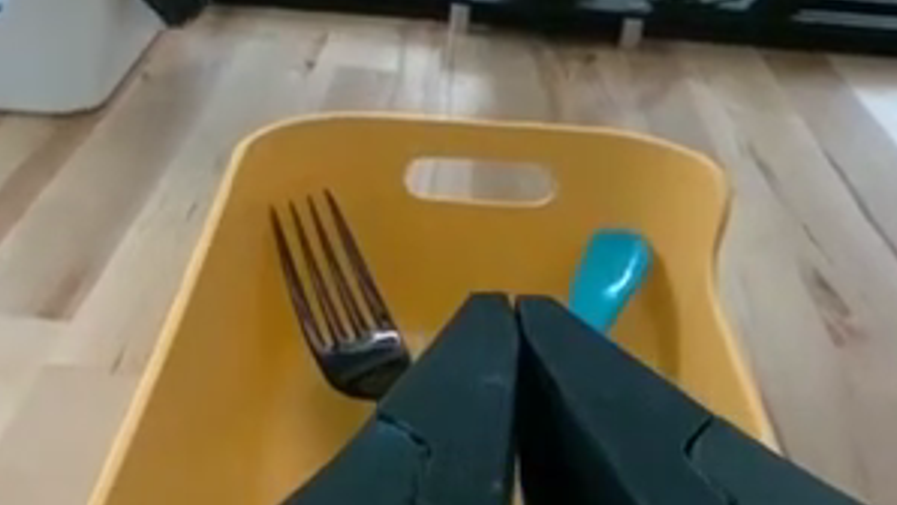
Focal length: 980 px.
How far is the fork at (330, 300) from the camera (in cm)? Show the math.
Actual span ≈ 2.5 cm
Opposite edges: (297, 316), (370, 282)
Span in the image = √((370 − 297)² + (316 − 282)²) = 81 px
Depth = focal length × actual span / span in the image = 980 × 2.5 / 81 = 30.2 cm
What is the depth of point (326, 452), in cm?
28.2
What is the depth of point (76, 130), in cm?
45.6
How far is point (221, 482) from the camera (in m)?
0.23
